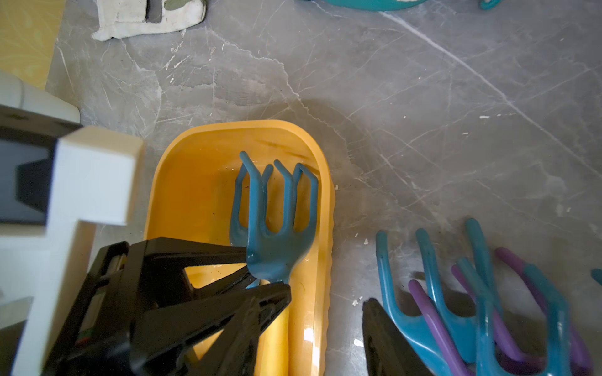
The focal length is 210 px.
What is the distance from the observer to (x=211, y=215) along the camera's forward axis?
242 millimetres

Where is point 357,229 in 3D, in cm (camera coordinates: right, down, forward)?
(4.7, 3.4, 19.0)

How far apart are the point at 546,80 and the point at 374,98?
123 mm

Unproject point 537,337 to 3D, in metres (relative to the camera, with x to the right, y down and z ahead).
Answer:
(0.157, 0.094, 0.143)

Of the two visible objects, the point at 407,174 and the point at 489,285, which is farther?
the point at 407,174

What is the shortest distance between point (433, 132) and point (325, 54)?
0.132m

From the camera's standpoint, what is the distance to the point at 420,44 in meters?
0.193

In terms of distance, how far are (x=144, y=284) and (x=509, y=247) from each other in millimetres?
241

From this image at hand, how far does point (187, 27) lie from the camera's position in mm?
304

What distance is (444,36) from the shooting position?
0.612 ft

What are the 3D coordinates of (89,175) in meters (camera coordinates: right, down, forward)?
(-0.078, -0.004, 0.076)

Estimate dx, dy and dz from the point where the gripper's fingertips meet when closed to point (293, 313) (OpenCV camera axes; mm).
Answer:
(-12, 58, 102)

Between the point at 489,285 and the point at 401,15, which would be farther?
the point at 401,15

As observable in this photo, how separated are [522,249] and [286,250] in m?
0.171

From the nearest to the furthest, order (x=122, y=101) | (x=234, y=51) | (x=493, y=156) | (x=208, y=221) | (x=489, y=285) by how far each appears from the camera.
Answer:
(x=489, y=285)
(x=493, y=156)
(x=208, y=221)
(x=234, y=51)
(x=122, y=101)

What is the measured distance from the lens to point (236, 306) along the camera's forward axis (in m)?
0.115

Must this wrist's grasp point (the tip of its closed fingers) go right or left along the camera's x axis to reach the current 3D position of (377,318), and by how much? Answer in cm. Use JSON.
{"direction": "right", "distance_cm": 2.6}

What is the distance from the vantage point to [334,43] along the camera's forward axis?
22.3cm

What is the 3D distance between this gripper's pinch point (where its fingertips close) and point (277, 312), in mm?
55

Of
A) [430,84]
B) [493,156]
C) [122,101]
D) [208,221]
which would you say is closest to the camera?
[493,156]

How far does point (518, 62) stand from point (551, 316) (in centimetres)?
16.9

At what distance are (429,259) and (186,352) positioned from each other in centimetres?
15.5

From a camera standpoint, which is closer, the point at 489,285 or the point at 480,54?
the point at 489,285

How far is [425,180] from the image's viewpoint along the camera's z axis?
0.580 feet

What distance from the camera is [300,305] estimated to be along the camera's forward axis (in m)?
0.196

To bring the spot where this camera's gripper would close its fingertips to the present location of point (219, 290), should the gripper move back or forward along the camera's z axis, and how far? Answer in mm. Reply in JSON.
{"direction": "forward", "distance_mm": 69}

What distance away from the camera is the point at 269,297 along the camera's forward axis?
130 mm
